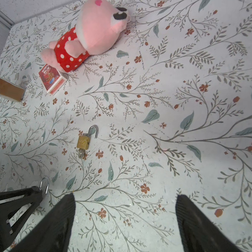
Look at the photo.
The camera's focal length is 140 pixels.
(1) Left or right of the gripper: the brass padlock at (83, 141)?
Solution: left
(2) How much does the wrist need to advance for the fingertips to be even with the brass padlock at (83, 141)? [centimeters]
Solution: 18.2 centimeters
